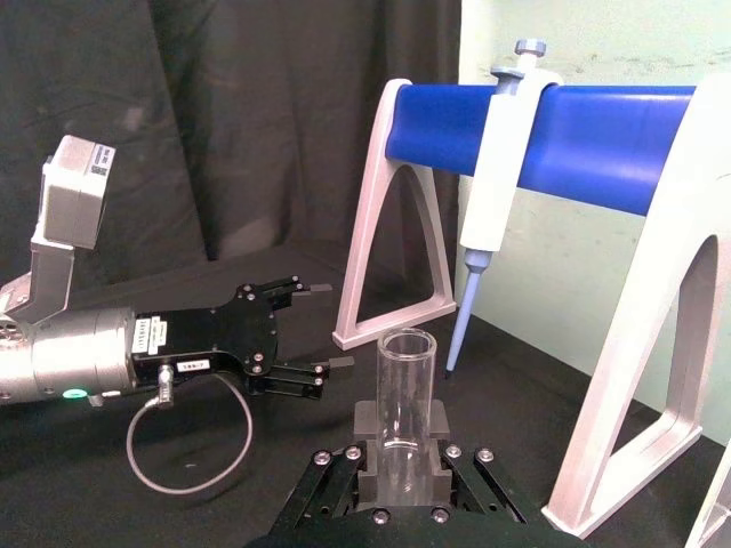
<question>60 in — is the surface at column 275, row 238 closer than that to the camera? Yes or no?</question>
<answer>Yes.</answer>
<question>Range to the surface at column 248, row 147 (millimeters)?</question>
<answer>714</answer>
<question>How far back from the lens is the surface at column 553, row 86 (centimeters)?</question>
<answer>29.5</answer>
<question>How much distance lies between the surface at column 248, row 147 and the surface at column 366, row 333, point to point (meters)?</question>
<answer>0.381</answer>
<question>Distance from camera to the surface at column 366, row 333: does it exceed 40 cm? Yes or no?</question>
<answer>Yes.</answer>
